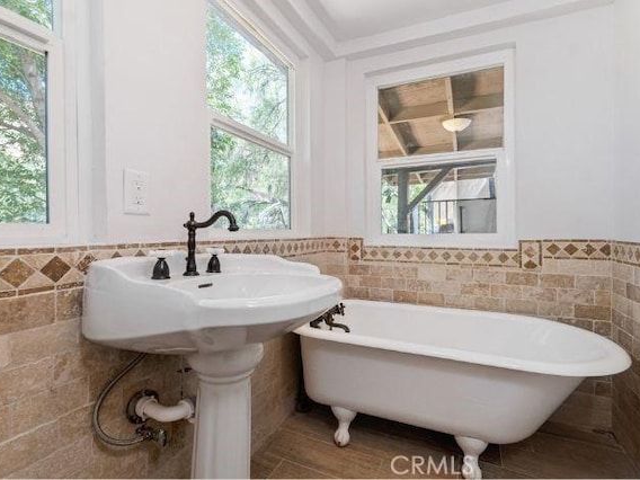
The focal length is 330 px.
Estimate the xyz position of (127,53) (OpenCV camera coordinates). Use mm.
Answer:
(-641, -621, 1084)

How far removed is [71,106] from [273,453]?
5.66 feet

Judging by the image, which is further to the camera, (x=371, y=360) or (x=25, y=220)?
(x=371, y=360)

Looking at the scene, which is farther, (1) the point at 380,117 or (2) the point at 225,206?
(1) the point at 380,117

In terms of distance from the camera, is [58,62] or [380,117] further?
[380,117]

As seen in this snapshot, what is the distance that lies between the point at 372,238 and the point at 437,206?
51 cm

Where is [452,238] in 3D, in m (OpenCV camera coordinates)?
(0.91, -0.01, 2.31)

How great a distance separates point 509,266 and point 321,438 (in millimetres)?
1522

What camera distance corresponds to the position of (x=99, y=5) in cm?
102

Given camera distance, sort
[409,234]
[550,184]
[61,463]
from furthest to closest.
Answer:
1. [409,234]
2. [550,184]
3. [61,463]

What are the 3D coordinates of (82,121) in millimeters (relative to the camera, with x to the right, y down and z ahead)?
(-747, -374, 1019)

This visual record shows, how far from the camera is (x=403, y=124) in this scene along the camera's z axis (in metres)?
2.50

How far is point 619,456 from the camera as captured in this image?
5.57 feet

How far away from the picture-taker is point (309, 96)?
2345 mm

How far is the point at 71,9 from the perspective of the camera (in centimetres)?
100

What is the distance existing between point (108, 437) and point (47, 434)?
17cm

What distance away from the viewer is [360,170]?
2.52 metres

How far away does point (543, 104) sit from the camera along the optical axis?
2035 mm

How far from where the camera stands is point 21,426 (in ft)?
2.72

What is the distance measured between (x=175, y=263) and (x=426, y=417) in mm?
1322

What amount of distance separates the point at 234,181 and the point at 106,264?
3.05 ft

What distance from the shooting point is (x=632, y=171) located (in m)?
1.69

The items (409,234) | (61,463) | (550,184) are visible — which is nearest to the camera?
(61,463)
